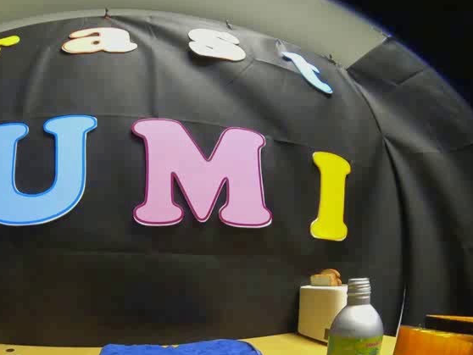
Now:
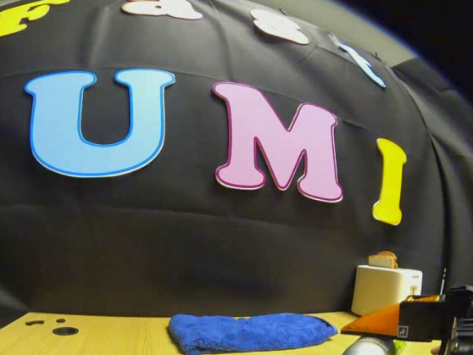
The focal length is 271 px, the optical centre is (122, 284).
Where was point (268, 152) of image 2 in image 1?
[186, 186]
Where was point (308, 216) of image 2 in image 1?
[235, 243]
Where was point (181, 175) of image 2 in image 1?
[103, 217]
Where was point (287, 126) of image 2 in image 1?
[208, 156]
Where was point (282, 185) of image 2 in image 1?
[202, 217]
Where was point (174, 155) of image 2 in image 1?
[95, 198]
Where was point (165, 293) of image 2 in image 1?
[105, 325]
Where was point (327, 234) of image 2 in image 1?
[259, 258]
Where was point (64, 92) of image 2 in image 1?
[1, 145]
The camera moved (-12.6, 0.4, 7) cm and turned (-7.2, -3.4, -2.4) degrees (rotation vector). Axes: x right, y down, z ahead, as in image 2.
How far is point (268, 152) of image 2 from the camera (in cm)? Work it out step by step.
Same point in image 1: (186, 186)
Lens distortion: too large to triangulate
Estimated depth: about 49.4 cm
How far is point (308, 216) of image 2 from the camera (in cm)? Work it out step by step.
Same point in image 1: (235, 243)
Lens distortion: too large to triangulate
Estimated depth: about 54.1 cm
